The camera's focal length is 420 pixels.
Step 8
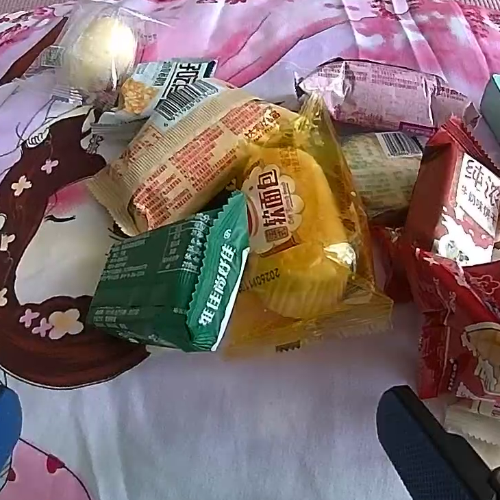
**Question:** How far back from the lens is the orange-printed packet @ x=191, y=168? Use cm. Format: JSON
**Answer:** {"value_cm": 19.0}

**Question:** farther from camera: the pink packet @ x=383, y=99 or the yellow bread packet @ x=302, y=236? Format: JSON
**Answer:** {"value": "pink packet"}

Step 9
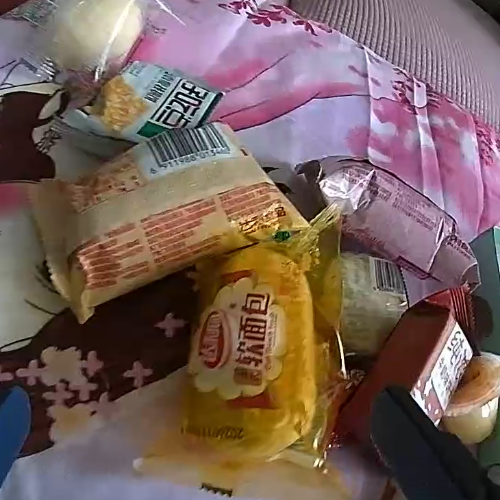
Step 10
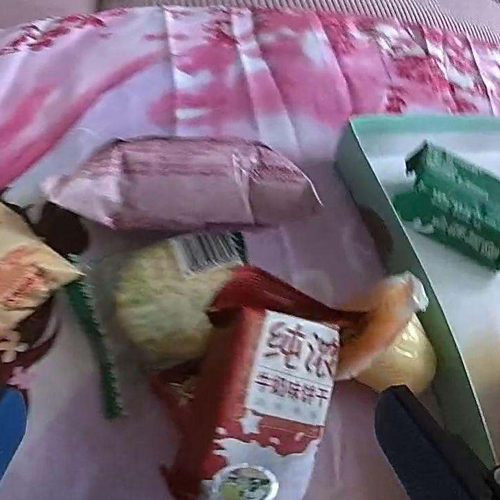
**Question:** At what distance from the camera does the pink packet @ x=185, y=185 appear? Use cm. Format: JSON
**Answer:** {"value_cm": 15.2}

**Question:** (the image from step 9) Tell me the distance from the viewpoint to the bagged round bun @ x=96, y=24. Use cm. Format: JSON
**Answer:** {"value_cm": 18.2}

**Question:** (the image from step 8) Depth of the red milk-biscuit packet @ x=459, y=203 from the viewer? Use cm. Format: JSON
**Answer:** {"value_cm": 15.3}

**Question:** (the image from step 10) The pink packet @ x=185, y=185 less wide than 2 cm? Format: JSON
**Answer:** {"value": false}

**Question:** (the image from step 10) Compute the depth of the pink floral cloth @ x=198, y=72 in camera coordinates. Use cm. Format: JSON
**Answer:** {"value_cm": 25.0}

